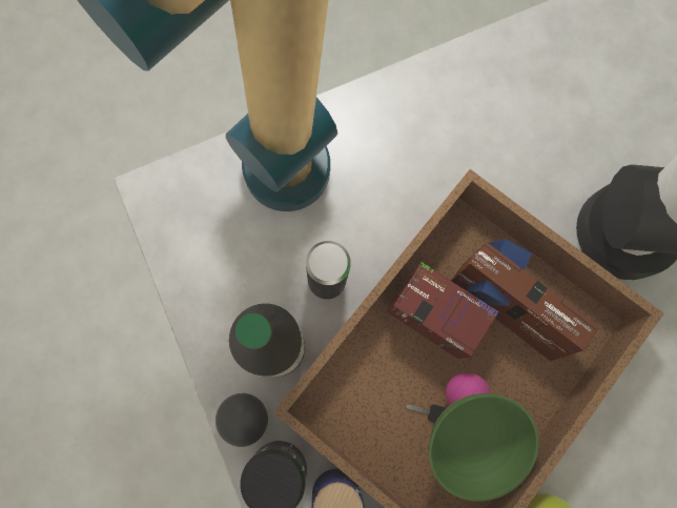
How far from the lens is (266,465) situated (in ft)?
2.207

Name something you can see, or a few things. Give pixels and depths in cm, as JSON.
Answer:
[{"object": "can", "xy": [274, 480], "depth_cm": 67.0}, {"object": "bottle", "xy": [260, 336], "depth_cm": 51.3}, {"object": "ball", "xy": [241, 420], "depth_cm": 72.4}, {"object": "jar", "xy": [336, 503], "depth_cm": 67.0}]

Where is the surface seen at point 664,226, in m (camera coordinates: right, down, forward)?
(0.375, -0.031, 0.704)

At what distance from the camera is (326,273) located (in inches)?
27.39

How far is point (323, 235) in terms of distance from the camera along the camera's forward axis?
843 millimetres

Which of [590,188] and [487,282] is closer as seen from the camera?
[487,282]

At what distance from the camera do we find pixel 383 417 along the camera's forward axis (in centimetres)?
79.2

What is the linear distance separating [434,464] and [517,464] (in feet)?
0.346

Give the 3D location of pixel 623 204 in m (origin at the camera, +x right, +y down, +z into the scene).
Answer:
(0.348, -0.060, 0.746)

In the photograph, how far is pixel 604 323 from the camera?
0.827 meters

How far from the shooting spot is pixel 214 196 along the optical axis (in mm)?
850

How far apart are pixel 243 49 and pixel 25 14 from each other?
5.393 feet

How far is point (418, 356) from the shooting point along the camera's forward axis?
81.0 centimetres

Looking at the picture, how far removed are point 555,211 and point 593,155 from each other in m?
0.104

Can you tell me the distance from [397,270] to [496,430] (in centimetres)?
23.4

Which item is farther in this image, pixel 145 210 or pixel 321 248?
pixel 145 210

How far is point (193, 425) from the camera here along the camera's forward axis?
1538 mm
